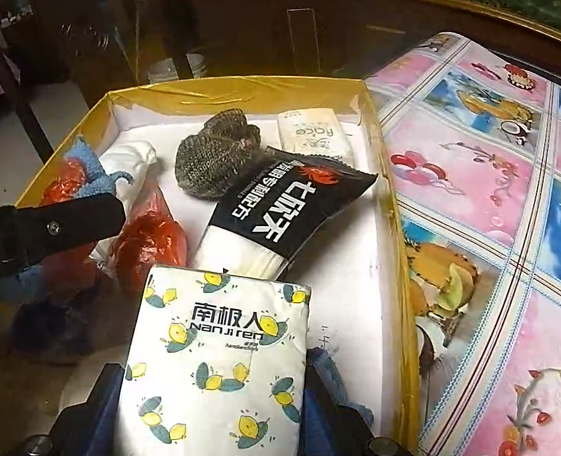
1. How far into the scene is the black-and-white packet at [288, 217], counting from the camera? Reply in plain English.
I'd estimate 185 mm.
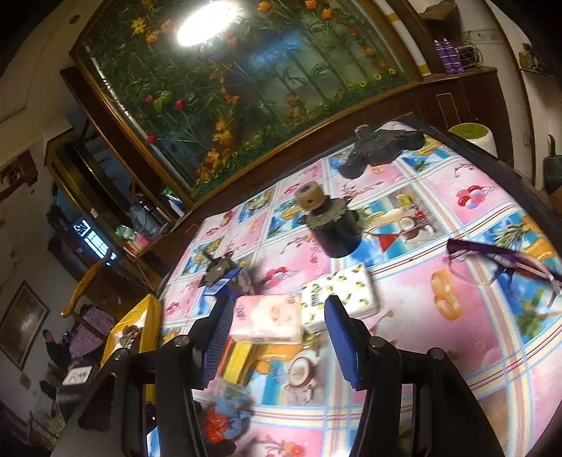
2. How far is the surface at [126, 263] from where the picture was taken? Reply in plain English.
That's 2003 mm.
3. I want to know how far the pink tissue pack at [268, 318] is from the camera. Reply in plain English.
It's roughly 220 mm from the lens.
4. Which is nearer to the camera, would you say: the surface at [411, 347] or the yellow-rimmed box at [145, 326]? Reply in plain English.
Closer: the surface at [411, 347]
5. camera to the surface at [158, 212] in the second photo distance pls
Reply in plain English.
That's 1698 mm.
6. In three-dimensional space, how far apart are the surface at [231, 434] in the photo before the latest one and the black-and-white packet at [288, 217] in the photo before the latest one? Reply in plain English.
They're about 113 mm apart.
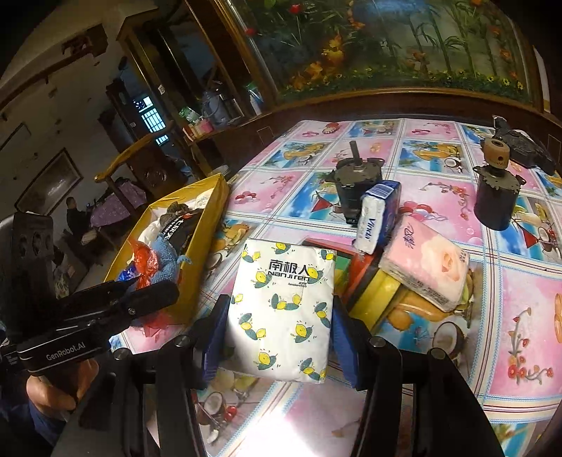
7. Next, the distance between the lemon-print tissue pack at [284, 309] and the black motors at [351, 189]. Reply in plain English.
Approximately 165 mm.
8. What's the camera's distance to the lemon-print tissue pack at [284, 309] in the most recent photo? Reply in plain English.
101 mm, roughly.
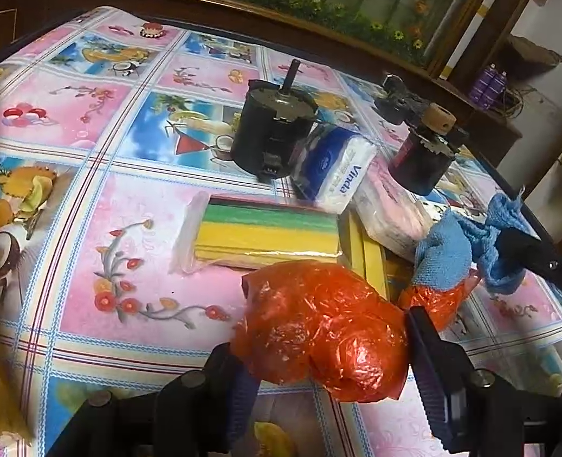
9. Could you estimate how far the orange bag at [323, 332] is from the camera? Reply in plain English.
Maybe 94 mm.
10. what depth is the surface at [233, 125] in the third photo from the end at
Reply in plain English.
1212 mm from the camera.
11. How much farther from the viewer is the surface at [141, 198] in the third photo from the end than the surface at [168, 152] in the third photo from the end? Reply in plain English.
Just about 338 mm.
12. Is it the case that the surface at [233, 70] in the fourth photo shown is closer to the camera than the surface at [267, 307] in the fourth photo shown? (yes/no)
No
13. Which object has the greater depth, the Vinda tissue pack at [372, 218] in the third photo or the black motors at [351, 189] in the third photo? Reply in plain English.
I think the black motors.
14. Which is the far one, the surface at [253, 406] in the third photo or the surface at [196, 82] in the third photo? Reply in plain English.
It would be the surface at [196, 82] in the third photo.
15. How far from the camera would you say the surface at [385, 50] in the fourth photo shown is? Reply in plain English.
1267 mm.
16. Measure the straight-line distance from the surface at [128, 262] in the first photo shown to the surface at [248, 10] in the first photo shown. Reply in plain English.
About 1458 mm apart.
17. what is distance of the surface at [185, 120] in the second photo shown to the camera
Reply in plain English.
Its depth is about 1213 mm.
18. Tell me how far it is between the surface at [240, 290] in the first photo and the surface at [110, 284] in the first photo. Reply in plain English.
87 mm or so.
